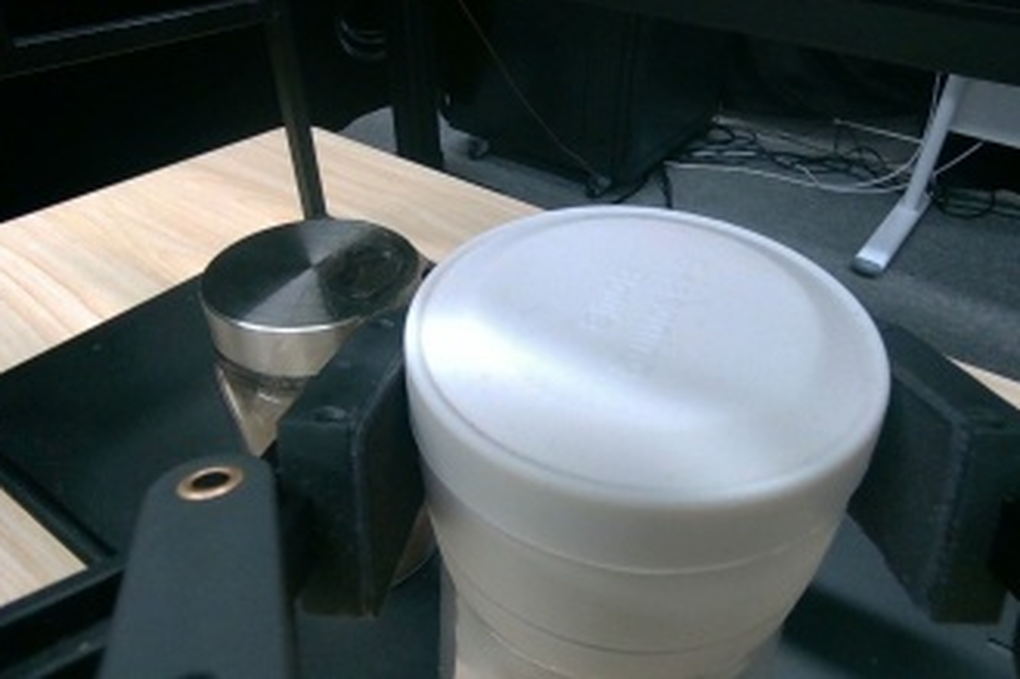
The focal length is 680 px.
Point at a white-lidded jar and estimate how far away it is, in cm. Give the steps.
Pixel: (646, 401)
Edge pixels: (416, 441), (875, 441)
Apparent size = 875 - 416 = 459 px
True size ≈ 4.9 cm
Distance from the camera = focal length * true size / apparent size = 680 * 4.9 / 459 = 7.3 cm
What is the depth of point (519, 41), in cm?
169.5
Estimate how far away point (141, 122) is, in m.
1.19
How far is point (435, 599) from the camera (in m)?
0.24
